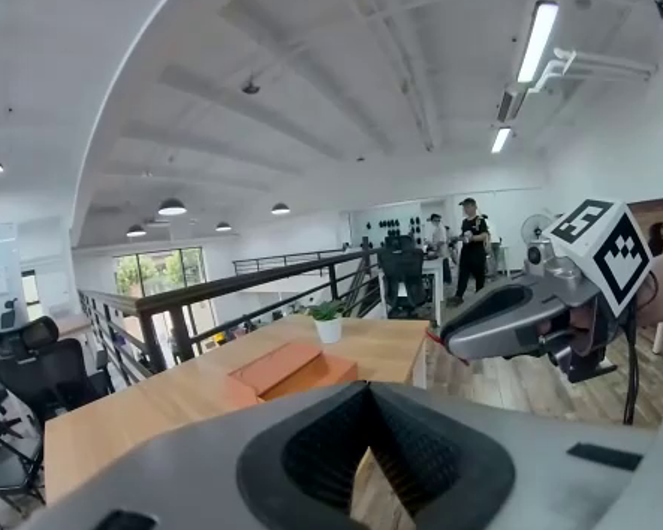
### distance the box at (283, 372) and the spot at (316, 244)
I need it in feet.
About 19.3 ft.

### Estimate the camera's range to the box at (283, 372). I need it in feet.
About 1.9 ft from the camera.

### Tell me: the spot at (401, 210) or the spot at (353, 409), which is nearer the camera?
The closer one is the spot at (353, 409).

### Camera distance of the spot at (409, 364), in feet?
2.1 ft.

